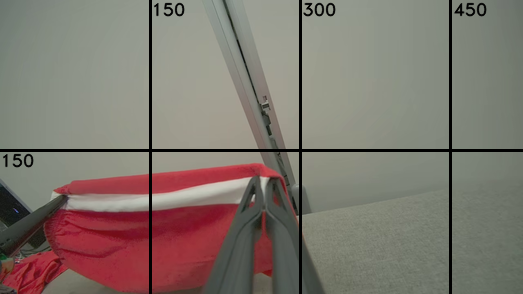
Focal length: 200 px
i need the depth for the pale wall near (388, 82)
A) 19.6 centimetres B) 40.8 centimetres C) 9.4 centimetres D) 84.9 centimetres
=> B) 40.8 centimetres
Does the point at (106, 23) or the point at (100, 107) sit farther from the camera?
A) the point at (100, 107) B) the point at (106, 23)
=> A) the point at (100, 107)
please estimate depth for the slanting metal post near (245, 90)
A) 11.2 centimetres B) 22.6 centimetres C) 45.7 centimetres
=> C) 45.7 centimetres
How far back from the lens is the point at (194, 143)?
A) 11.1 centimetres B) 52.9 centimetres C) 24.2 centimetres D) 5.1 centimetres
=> B) 52.9 centimetres
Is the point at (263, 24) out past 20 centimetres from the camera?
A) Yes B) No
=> A) Yes
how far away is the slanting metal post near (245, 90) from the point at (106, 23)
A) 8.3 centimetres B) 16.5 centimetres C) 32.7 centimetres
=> C) 32.7 centimetres
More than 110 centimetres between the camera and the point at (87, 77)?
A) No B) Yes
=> A) No
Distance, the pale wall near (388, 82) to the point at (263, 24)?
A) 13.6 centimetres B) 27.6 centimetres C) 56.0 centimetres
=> B) 27.6 centimetres
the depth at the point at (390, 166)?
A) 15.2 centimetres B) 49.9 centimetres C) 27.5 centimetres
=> B) 49.9 centimetres
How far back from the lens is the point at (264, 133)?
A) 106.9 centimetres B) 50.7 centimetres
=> B) 50.7 centimetres
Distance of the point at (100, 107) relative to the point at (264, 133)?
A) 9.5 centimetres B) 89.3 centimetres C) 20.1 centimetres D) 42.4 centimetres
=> D) 42.4 centimetres
